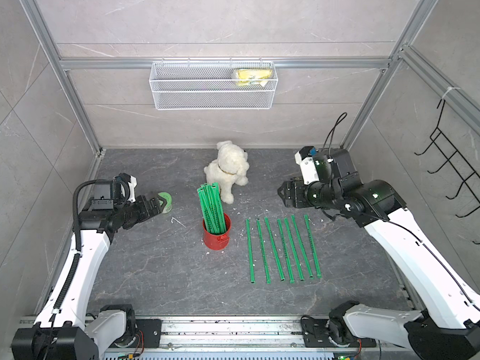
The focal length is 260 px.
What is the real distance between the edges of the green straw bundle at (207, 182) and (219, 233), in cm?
18.7
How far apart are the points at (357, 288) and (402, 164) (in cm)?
46.7
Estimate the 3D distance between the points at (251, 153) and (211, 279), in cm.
59.7
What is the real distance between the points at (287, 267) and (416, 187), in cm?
50.8
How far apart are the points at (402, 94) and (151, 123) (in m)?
0.980
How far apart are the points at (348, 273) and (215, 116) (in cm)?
76.7
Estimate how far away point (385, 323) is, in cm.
52.7
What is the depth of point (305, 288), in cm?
83.1
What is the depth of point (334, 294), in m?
0.821
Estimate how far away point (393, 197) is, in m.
0.461
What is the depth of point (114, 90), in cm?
103.8
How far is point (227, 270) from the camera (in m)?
0.876
